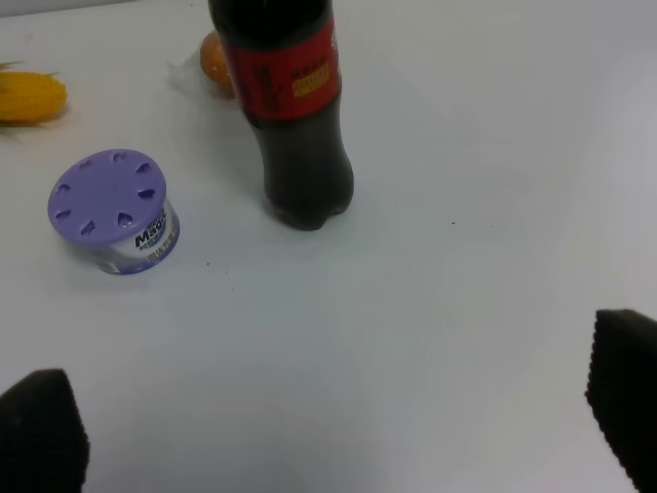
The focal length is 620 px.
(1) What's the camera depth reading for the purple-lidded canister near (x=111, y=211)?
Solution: 16.3 in.
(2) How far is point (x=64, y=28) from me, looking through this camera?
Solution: 24.4 in.
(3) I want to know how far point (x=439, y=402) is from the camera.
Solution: 14.5 in.
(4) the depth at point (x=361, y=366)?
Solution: 15.2 in.
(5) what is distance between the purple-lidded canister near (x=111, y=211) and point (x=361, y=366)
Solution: 7.6 in.
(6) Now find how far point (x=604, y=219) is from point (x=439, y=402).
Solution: 7.1 in.
